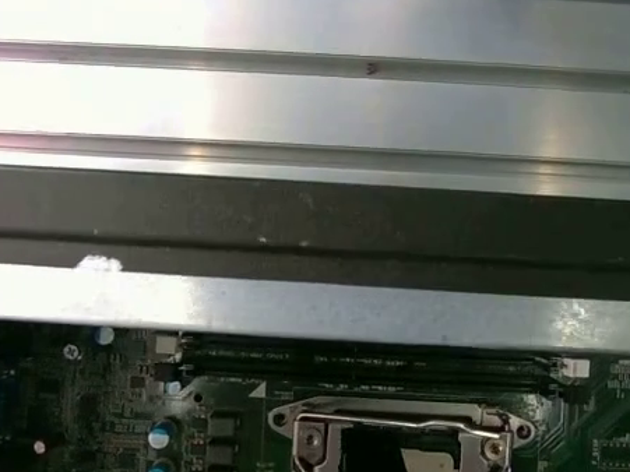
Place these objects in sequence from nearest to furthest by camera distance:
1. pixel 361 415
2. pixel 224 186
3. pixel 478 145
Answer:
pixel 224 186, pixel 361 415, pixel 478 145

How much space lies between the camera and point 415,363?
0.21 metres

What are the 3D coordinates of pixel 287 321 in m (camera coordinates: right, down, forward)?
(-0.003, 0.010, 0.067)

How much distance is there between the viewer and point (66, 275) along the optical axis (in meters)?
0.07

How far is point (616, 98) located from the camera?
0.24 m

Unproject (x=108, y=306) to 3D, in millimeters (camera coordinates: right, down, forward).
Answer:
(-25, 9, 68)

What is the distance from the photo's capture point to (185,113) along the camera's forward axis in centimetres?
24.1

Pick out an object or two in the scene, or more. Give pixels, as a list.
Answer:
- bright wire (394,423)

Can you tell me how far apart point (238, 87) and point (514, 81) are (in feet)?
0.40

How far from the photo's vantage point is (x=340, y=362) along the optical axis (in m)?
0.21

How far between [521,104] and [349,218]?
199mm

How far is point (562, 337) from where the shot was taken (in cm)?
6.7

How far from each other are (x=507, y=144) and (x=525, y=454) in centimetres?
12.7

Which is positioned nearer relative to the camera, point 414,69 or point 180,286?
point 180,286

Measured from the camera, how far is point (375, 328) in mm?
67

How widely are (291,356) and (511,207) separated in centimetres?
15.7

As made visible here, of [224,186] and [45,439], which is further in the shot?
[45,439]

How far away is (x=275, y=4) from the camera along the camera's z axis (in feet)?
0.79
